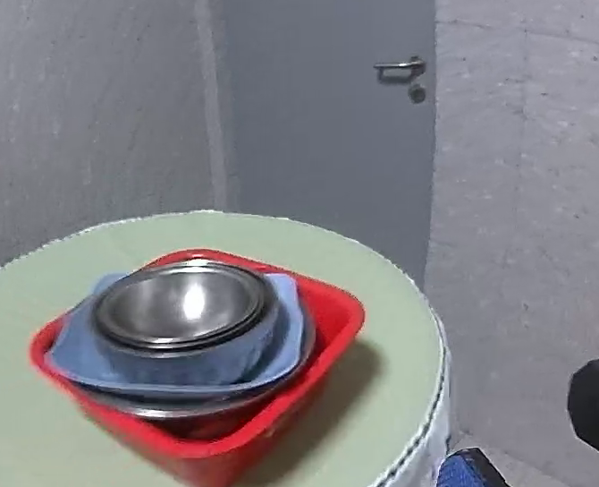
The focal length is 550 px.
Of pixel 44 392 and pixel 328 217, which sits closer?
pixel 44 392

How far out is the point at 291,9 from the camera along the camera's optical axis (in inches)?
70.08

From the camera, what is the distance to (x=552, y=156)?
1.306 meters

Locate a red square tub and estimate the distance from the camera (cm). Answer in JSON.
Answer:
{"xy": [229, 452], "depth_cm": 40.9}

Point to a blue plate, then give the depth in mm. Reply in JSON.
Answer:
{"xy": [86, 358], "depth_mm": 455}

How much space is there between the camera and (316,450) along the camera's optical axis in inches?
19.79

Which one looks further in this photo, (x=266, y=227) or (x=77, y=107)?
(x=77, y=107)

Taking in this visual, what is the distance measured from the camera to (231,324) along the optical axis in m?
0.487

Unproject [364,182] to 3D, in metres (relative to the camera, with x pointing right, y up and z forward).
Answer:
(0.212, 0.197, 1.822)

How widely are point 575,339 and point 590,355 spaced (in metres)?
0.063

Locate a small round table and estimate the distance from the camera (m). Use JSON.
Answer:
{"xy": [41, 470], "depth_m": 0.462}

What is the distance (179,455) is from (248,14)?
1811 mm

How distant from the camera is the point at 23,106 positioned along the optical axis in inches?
60.59

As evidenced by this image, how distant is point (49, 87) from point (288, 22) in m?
0.814

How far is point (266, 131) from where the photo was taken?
2.054 meters

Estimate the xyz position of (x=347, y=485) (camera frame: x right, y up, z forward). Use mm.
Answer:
(48, -211, 467)

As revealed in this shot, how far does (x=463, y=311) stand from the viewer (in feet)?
5.381

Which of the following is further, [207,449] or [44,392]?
[44,392]

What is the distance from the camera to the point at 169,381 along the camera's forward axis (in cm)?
44.0

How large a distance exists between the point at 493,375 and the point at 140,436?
55.92 inches

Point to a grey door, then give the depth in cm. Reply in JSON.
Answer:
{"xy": [318, 21], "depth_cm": 172.4}
